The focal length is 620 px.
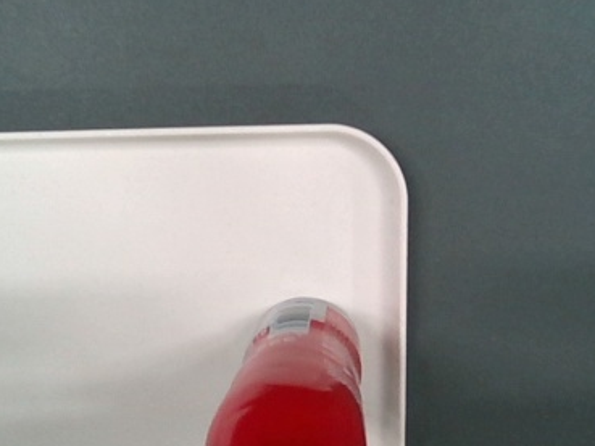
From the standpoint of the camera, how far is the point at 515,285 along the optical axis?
0.988 ft

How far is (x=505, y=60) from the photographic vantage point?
290mm

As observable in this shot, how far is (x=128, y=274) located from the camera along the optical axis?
12.22 inches

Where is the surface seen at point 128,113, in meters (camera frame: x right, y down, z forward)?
(-0.080, -0.052, 0.303)

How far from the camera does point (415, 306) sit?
305mm

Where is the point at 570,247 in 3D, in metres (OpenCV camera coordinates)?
(0.132, 0.012, 0.298)

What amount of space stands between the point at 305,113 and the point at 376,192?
0.050 metres

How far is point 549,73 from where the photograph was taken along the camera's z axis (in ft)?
0.950

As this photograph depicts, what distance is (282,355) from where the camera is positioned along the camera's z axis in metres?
0.223

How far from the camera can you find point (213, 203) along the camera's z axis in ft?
0.998

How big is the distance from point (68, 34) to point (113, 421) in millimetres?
193

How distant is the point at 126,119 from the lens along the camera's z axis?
0.303 metres

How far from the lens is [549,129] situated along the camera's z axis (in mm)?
292

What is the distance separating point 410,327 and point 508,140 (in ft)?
0.332

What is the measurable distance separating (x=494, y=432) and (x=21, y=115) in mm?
283

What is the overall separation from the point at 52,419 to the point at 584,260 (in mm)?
283

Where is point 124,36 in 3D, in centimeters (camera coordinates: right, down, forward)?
(-8.0, -8.7, 29.9)

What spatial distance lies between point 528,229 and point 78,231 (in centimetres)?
22.0
